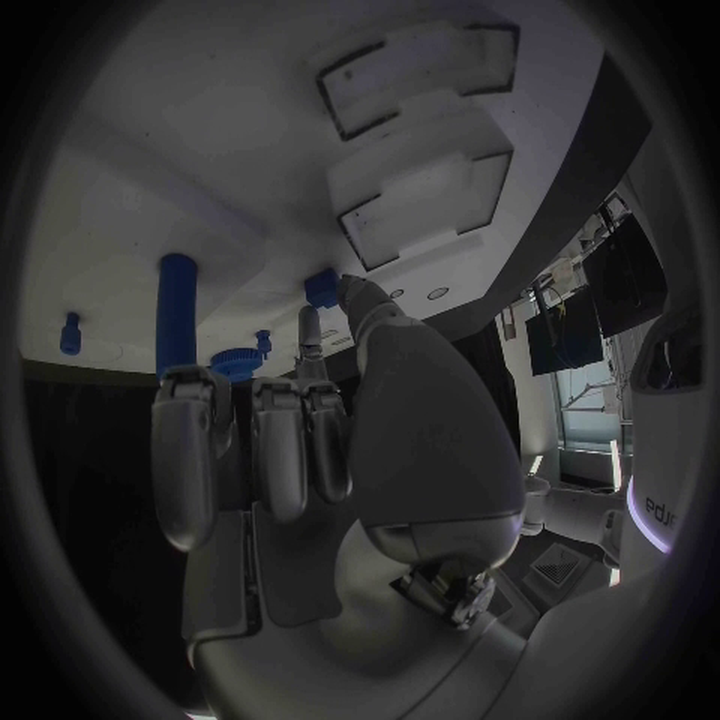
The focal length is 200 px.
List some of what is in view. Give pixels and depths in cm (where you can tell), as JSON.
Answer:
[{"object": "tall blue peg", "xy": [176, 314], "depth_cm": 5.5}, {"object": "small blue stud", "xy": [71, 332]}, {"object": "small blue block", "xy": [321, 287], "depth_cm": 12.5}]

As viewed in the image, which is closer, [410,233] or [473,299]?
[410,233]

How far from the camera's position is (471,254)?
0.423 feet

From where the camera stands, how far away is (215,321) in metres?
0.131

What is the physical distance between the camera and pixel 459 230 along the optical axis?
8.3 centimetres

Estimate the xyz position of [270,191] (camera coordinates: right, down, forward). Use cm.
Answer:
(-3.3, -5.3, 6.4)

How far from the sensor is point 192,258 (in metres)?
0.061

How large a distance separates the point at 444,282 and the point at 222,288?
17.1 centimetres

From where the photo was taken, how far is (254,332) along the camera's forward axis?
0.173 meters

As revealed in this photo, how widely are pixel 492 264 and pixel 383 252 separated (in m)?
0.147

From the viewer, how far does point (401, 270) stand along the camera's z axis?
5.46 inches

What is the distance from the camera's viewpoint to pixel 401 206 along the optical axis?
6.7 cm

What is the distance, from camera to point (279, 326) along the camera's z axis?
17.9 cm

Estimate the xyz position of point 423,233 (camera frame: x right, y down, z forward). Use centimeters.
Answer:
(3.2, -4.7, 8.4)

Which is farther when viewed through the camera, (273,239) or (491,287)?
(491,287)

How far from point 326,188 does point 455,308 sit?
27.9 centimetres

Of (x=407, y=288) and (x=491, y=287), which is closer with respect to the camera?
(x=407, y=288)

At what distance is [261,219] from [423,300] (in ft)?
0.550
